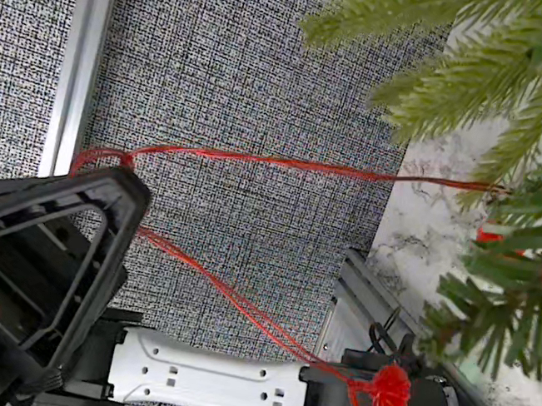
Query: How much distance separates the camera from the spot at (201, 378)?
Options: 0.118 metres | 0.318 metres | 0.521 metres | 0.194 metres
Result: 0.521 metres
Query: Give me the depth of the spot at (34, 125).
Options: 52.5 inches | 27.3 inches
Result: 27.3 inches
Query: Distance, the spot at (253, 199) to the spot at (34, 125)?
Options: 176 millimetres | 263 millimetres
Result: 263 millimetres
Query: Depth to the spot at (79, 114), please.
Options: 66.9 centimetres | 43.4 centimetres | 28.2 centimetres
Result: 66.9 centimetres
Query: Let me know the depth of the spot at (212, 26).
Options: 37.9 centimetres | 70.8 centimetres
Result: 70.8 centimetres
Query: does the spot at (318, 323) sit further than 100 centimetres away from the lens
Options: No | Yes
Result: No
